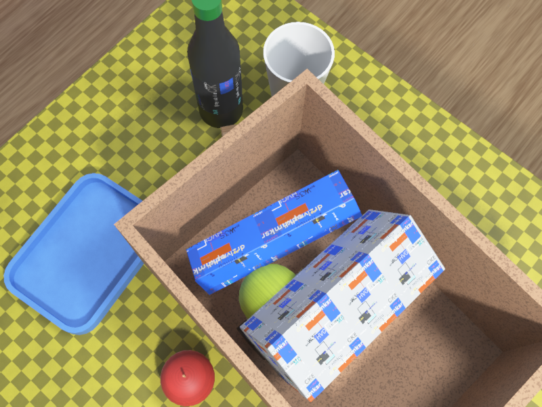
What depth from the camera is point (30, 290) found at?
0.737 metres

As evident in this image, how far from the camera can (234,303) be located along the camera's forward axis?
735 millimetres

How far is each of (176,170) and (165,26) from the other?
22.3 centimetres

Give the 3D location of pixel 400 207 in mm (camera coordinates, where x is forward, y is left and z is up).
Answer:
(671, -143, -5)

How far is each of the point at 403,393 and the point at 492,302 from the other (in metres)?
0.150

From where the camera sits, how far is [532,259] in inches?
29.97

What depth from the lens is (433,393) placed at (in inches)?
27.71

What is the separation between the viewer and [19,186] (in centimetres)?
78.4

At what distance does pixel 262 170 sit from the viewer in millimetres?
762

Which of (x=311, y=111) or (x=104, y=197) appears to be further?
(x=104, y=197)

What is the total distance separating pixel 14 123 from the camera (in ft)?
5.102

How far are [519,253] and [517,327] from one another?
0.488 ft

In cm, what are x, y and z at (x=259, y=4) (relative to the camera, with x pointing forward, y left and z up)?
(88.2, 1.7, 28.8)

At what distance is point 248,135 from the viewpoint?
63.5 centimetres

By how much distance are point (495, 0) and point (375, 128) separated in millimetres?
1111

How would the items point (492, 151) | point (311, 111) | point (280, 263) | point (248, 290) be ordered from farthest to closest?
point (492, 151), point (280, 263), point (311, 111), point (248, 290)

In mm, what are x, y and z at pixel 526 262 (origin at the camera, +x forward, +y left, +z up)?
(760, -320, -74)

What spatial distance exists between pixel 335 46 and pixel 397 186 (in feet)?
0.991

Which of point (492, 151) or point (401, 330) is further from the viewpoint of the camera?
point (492, 151)

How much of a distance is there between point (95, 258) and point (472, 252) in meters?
0.442

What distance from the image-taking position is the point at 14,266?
73.5 cm

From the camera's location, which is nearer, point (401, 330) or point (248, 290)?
point (248, 290)

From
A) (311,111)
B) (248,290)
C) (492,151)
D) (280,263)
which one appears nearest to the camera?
(248,290)
